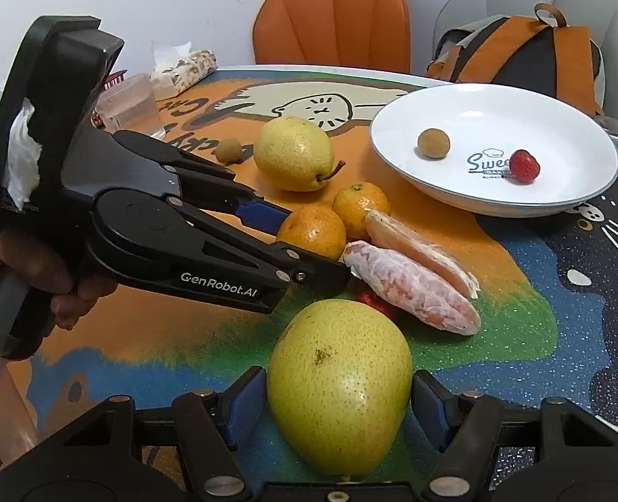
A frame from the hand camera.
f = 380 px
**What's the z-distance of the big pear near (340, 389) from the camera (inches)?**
The big pear near (340, 389) sits about 4.5 in away.

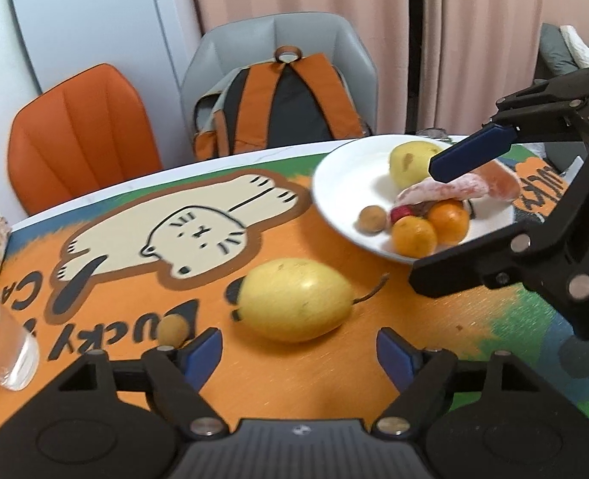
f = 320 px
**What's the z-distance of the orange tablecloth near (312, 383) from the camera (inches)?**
The orange tablecloth near (312, 383) sits about 8.5 in away.

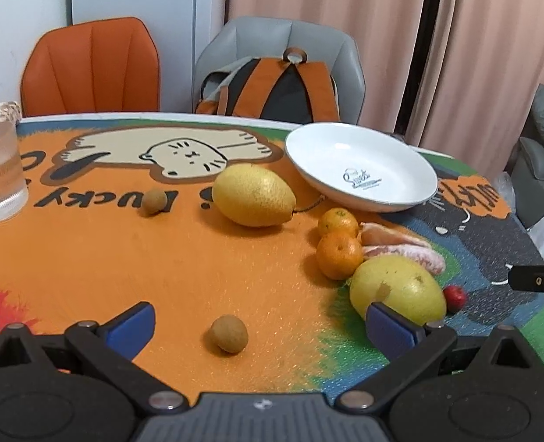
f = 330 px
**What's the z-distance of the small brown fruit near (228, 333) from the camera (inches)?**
The small brown fruit near (228, 333) sits about 8.6 in away.

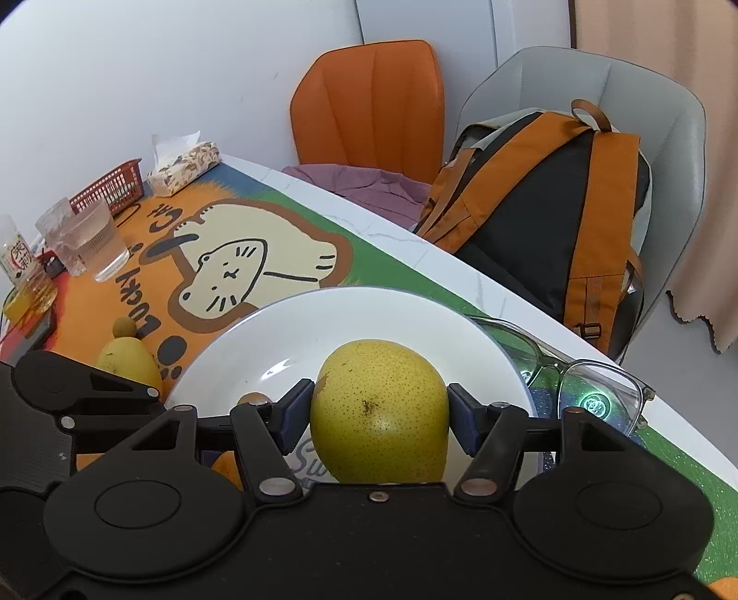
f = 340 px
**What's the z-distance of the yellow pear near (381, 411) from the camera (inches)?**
The yellow pear near (381, 411) sits about 4.4 in away.

